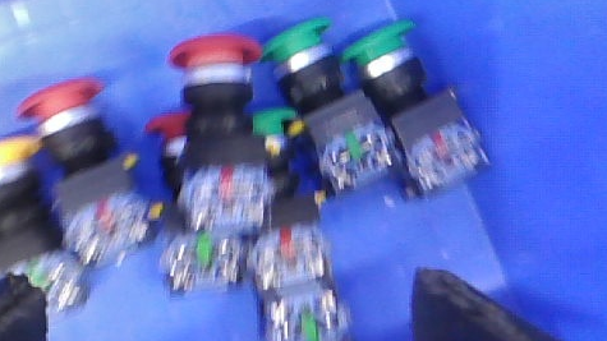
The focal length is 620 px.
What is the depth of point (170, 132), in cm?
26.9
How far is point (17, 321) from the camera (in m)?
0.100
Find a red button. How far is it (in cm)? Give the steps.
Pixel: (59, 97)
Opposite edges: (18, 115), (99, 82)
Size in pixels = √((99 - 18)² + (115 - 82)²) = 87 px
Real size ≈ 3.7 cm
Depth = focal length × real size / size in pixels = 620 × 3.7 / 87 = 26.4 cm
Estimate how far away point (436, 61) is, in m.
0.298
